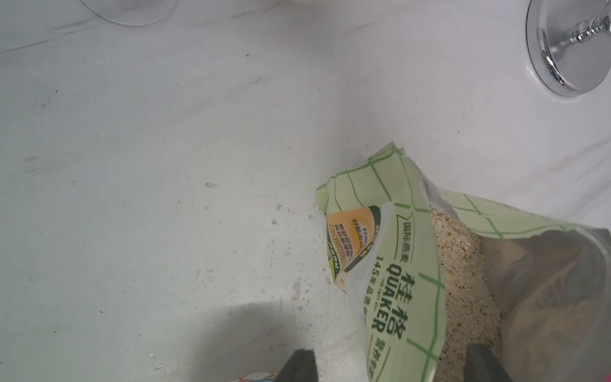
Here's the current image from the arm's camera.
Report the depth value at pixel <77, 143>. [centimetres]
27.4 cm

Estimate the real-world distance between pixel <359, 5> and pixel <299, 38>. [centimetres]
7.0 cm

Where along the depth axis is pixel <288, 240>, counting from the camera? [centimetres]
30.6 cm

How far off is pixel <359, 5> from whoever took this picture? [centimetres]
30.4 cm

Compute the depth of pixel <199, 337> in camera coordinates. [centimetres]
29.8 cm

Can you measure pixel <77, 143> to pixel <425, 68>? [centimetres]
30.8 cm

